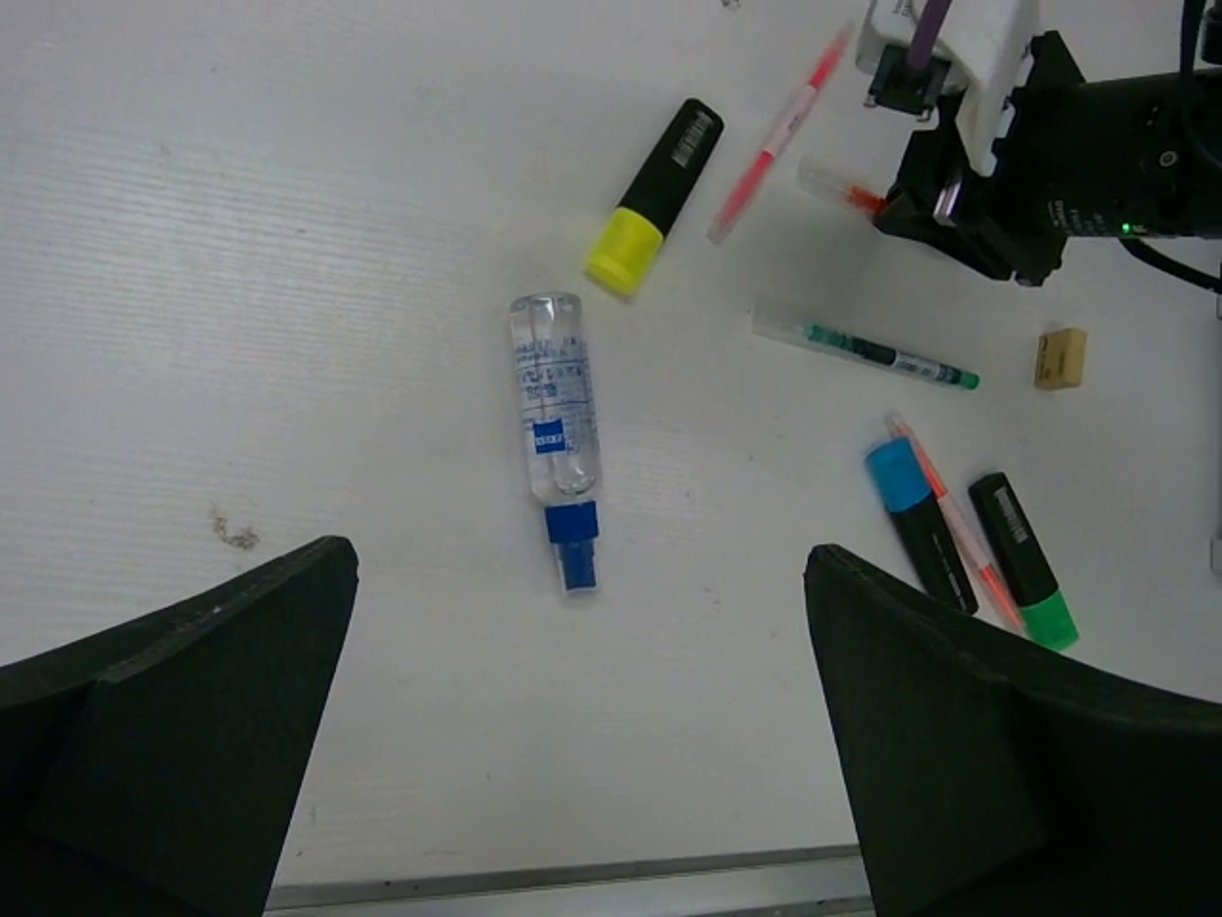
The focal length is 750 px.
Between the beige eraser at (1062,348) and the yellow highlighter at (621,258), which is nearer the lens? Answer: The yellow highlighter
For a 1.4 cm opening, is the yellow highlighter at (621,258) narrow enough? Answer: Nope
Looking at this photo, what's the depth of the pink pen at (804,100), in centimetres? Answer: Approximately 38.9 cm
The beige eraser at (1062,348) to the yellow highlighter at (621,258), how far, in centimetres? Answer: Approximately 26.8 cm
